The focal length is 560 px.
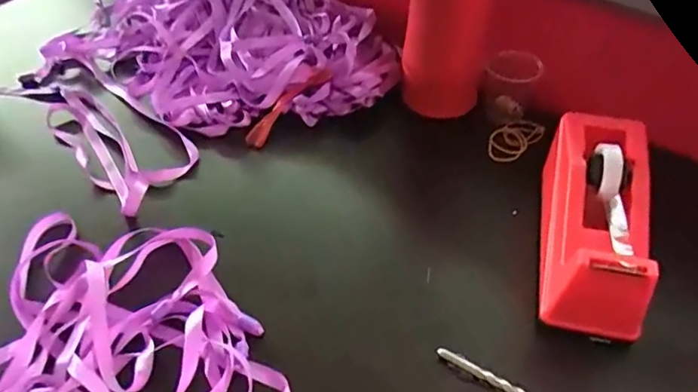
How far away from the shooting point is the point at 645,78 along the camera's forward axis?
0.509 m

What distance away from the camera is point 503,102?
521 millimetres

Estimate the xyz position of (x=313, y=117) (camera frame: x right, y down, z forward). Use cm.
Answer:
(-3.3, -7.2, 51.6)

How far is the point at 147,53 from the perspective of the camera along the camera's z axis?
1.872 feet

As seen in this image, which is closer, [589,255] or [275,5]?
[589,255]

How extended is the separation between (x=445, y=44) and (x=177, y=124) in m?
0.253

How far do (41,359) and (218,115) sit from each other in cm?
25.1

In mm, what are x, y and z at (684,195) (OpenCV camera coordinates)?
(264, 0, 439)

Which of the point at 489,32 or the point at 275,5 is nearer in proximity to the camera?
the point at 489,32

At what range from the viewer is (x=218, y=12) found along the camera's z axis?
585mm

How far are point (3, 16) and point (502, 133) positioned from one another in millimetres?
635

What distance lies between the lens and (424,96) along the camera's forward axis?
1.684 ft

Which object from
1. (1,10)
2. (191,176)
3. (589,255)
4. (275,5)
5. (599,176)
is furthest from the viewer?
(1,10)

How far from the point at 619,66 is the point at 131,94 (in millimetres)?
461

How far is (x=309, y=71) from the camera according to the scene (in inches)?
20.42

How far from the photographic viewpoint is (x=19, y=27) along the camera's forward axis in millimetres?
735

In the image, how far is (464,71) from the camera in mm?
503

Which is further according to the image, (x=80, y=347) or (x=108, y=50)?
(x=108, y=50)

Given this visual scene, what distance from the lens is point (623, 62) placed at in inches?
19.91

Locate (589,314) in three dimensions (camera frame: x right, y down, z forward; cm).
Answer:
(14.9, 7.4, 34.6)

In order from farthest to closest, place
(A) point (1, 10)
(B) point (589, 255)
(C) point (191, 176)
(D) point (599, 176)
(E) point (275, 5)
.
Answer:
(A) point (1, 10) → (E) point (275, 5) → (C) point (191, 176) → (D) point (599, 176) → (B) point (589, 255)

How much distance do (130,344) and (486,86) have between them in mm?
367

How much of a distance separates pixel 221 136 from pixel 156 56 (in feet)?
0.437
